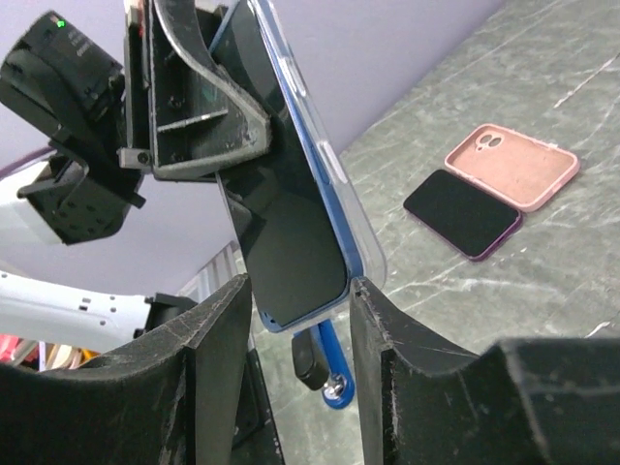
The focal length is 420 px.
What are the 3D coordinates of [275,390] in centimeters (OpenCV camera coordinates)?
(-4.1, 18.9, 50.3)

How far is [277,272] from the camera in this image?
187mm

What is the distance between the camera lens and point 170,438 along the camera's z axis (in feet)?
0.219

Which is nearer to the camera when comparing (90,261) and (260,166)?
(260,166)

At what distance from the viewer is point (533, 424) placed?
30 millimetres

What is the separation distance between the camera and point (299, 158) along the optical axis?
0.168 metres

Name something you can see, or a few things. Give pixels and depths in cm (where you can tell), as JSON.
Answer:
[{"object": "clear case", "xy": [363, 243]}, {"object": "blue phone", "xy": [287, 223], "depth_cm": 18.0}, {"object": "pink phone case", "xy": [512, 165], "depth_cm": 46.8}]

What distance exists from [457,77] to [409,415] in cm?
69.3

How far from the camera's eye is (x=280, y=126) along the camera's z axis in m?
0.176

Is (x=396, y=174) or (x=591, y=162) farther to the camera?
(x=396, y=174)

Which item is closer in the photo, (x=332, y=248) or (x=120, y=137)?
(x=332, y=248)

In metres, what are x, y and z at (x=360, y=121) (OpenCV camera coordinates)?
(0.092, -0.199, 0.754)

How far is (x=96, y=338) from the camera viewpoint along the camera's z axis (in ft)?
1.501

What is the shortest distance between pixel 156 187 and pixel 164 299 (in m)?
0.276

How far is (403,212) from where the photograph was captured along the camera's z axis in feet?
1.792

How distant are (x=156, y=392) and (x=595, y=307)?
0.371 metres

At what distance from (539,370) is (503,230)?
42.9 cm

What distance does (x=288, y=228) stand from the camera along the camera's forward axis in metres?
0.179
